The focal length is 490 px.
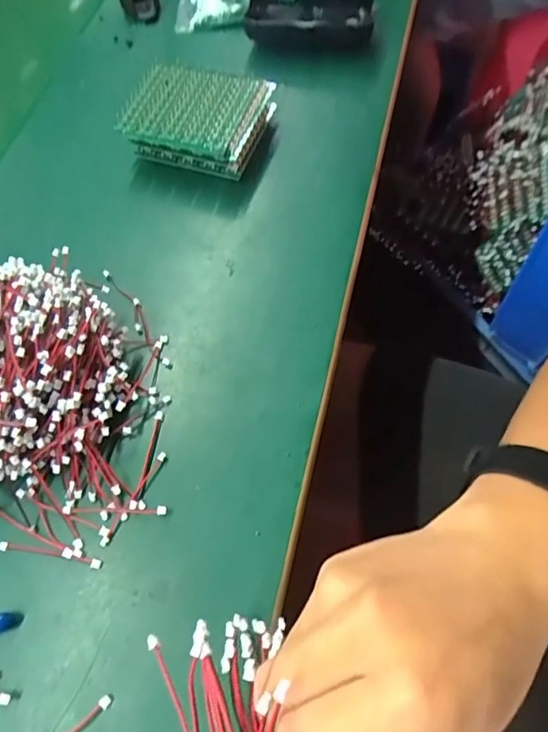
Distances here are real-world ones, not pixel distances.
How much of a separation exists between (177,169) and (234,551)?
28.4 centimetres

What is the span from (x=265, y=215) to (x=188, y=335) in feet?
0.368

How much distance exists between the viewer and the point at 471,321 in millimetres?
771

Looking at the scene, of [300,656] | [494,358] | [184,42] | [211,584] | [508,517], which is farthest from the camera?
[494,358]

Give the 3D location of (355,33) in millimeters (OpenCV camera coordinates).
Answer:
(71, -292, 439)

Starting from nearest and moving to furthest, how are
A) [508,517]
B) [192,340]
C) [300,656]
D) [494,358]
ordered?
1. [300,656]
2. [508,517]
3. [192,340]
4. [494,358]

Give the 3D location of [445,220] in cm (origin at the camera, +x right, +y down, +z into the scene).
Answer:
(26.9, -22.8, 78.5)

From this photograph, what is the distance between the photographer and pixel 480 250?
2.418 feet

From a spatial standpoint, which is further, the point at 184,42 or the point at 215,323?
the point at 184,42

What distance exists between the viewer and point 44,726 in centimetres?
23.0

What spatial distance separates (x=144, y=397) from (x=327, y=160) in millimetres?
222

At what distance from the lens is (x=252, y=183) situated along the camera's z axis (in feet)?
1.245

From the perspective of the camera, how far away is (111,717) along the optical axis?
0.760 feet

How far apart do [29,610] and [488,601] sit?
8.83 inches

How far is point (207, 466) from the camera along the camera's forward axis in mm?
282

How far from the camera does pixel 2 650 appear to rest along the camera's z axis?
247 millimetres

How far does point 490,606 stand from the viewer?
0.170 m

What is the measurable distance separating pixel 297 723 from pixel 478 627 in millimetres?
65

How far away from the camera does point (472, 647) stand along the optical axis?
0.156 meters

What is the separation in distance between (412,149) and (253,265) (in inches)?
34.96

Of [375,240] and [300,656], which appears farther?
[375,240]

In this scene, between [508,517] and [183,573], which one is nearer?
[508,517]

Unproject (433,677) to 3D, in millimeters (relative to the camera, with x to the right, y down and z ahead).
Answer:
(46, 90, 144)
